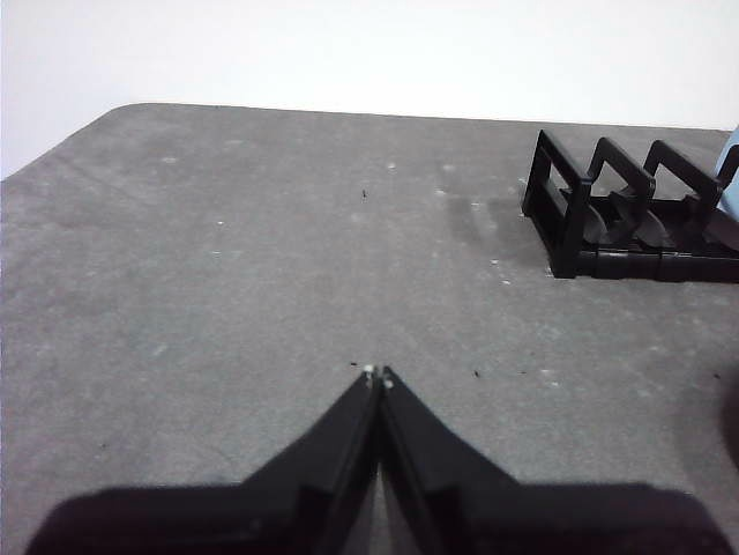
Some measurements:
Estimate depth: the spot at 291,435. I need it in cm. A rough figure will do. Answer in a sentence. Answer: Relative to the camera, the spot at 291,435 sits at a depth of 26 cm.
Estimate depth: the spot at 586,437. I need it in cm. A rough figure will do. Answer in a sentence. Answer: Relative to the camera, the spot at 586,437 sits at a depth of 27 cm.
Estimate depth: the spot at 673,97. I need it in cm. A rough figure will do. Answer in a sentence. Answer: Relative to the camera, the spot at 673,97 sits at a depth of 74 cm.
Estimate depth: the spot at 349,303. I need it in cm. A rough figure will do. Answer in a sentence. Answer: Relative to the camera, the spot at 349,303 sits at a depth of 36 cm.
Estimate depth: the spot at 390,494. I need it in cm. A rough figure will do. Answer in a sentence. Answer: Relative to the camera, the spot at 390,494 sits at a depth of 10 cm.
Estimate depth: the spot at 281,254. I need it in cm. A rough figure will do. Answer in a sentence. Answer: Relative to the camera, the spot at 281,254 sits at a depth of 41 cm.
